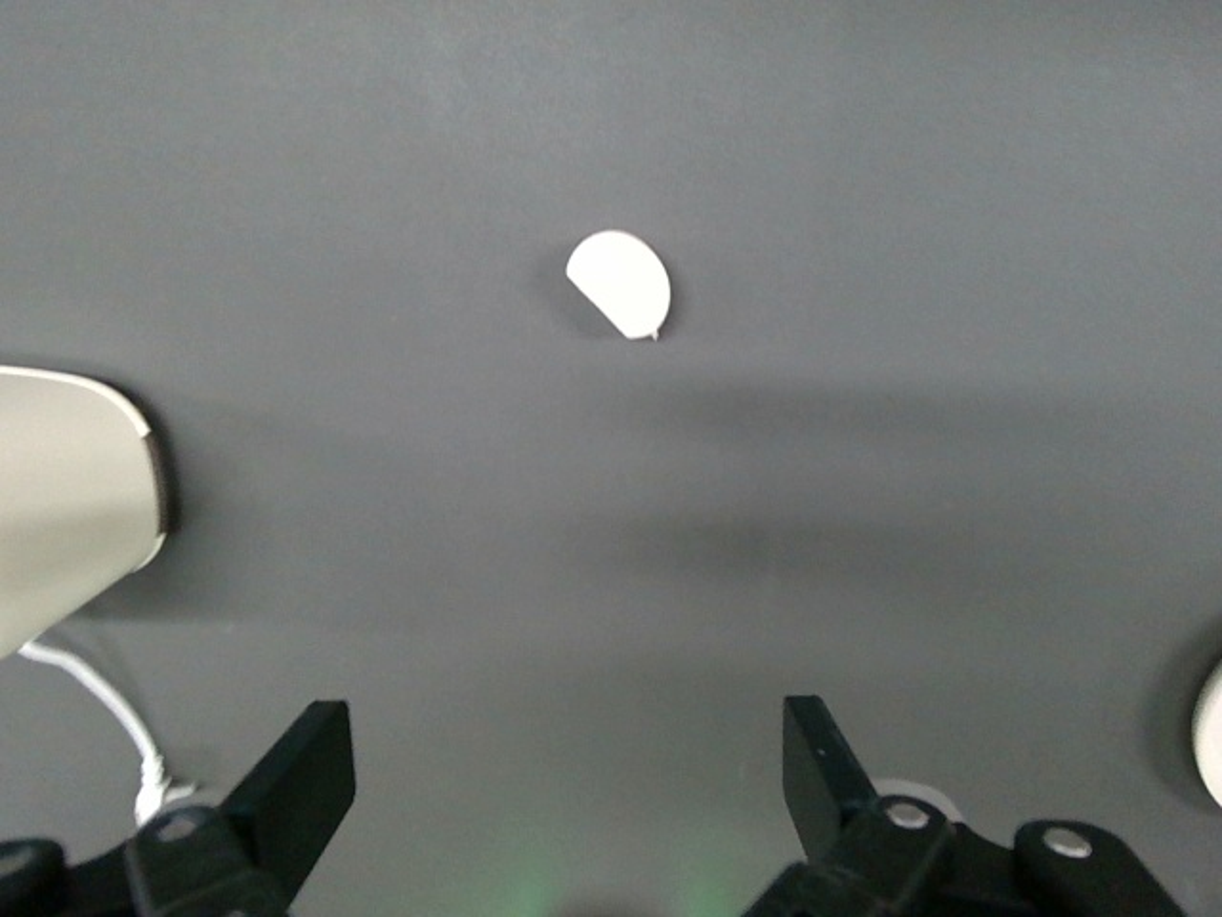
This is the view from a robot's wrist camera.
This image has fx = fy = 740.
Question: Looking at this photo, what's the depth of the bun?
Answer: About 41.6 centimeters

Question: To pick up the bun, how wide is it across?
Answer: About 4.6 centimeters

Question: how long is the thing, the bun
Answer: About 6.7 centimeters

